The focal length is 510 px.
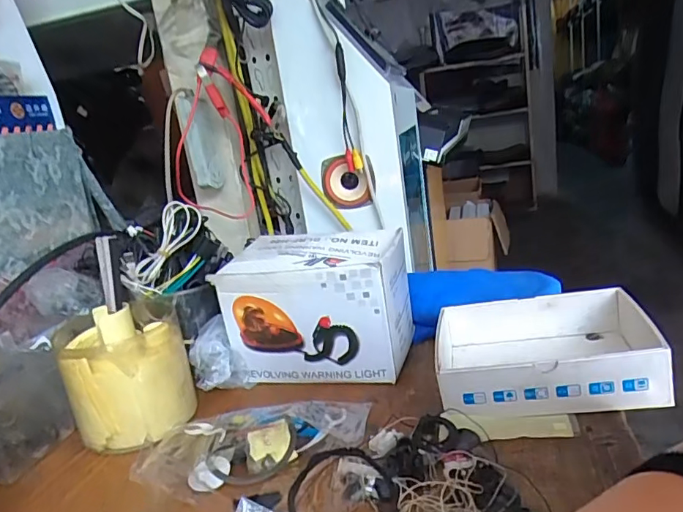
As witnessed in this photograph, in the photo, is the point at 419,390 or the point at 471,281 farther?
the point at 471,281

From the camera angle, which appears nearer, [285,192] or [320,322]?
[320,322]

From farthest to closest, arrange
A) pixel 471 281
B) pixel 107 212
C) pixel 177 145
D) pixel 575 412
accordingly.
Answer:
pixel 107 212
pixel 177 145
pixel 471 281
pixel 575 412

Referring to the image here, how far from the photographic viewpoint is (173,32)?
739mm

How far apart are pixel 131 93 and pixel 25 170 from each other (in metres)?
2.07

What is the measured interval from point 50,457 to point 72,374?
0.336 ft

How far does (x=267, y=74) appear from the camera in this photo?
76.2 centimetres

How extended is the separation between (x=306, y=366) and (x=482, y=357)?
21.5 cm

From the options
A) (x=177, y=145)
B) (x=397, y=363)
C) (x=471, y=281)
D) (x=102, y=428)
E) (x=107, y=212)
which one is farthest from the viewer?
(x=107, y=212)

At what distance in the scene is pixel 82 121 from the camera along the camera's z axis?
2317 millimetres

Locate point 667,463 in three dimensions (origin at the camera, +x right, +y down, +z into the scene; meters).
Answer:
(0.179, 0.113, 0.276)

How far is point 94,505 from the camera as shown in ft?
1.51

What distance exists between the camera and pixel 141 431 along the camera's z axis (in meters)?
0.53

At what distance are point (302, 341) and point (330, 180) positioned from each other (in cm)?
25.5

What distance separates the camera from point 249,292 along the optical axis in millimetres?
581

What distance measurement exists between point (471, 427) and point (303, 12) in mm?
548

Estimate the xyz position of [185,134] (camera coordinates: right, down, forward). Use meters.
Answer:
(-0.221, -0.173, 0.728)

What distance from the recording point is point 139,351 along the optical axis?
1.717ft

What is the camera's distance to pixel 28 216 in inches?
27.80

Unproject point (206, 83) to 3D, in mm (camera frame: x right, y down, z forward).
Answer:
(-183, -235, 698)

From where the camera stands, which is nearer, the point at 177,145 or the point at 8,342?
the point at 8,342

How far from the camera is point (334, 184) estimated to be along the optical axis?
73.2 cm

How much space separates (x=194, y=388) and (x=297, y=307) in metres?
0.16
